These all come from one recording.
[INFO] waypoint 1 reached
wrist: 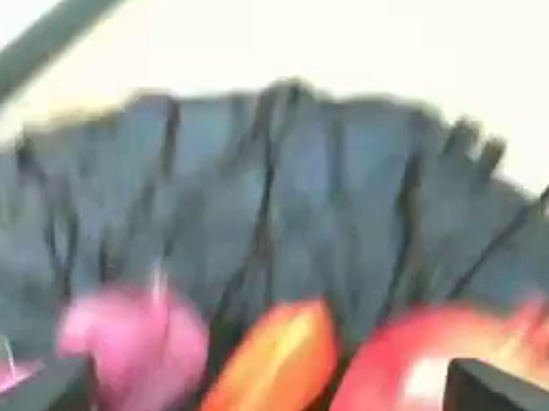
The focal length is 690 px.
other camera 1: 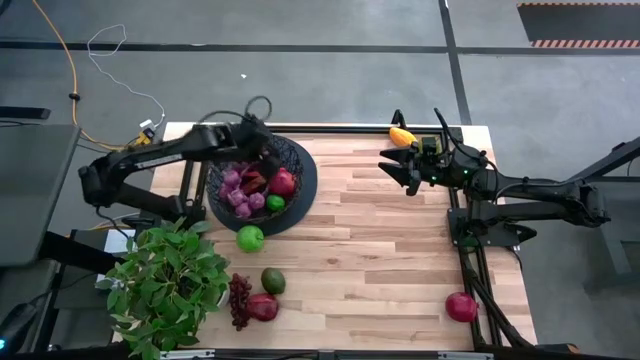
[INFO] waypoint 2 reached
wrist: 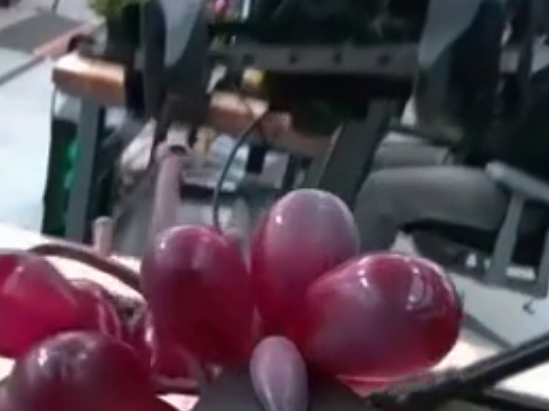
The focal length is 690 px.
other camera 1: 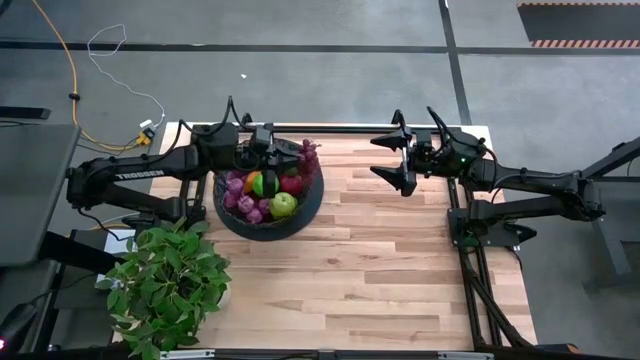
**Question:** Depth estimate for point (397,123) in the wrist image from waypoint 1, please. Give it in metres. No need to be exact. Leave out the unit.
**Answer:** 0.31

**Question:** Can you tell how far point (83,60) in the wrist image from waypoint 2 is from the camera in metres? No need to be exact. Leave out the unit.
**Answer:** 1.71

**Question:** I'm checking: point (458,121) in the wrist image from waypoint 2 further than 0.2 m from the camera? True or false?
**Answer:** true

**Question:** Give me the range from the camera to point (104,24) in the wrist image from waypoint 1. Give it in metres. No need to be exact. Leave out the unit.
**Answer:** 0.33

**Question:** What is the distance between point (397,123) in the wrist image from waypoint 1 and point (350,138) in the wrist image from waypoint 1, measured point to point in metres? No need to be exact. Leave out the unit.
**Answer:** 0.02

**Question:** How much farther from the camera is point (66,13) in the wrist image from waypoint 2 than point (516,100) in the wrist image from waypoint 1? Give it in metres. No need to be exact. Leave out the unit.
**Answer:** 5.36

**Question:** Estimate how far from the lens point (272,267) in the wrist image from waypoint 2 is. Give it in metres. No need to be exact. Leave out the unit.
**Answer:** 0.12

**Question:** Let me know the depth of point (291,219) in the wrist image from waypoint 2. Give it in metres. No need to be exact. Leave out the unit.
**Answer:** 0.13

